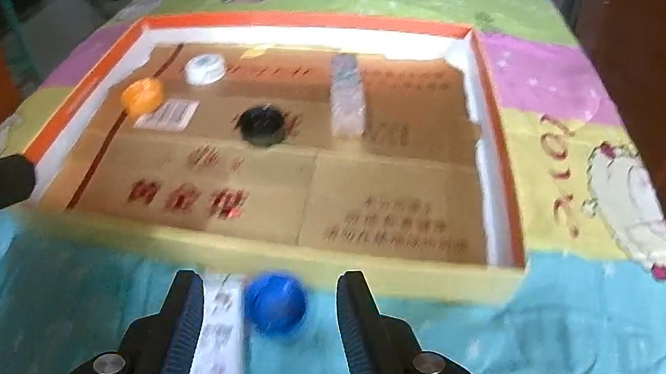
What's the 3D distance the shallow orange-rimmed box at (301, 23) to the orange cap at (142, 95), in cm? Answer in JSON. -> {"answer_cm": 14.5}
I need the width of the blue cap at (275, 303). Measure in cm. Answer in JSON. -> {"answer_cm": 3.0}
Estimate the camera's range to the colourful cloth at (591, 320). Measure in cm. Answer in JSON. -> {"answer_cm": 16.6}
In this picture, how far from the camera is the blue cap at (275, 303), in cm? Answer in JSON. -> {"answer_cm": 18.8}
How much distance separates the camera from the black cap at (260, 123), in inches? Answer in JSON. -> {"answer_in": 10.6}
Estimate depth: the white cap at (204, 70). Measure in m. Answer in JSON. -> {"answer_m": 0.324}
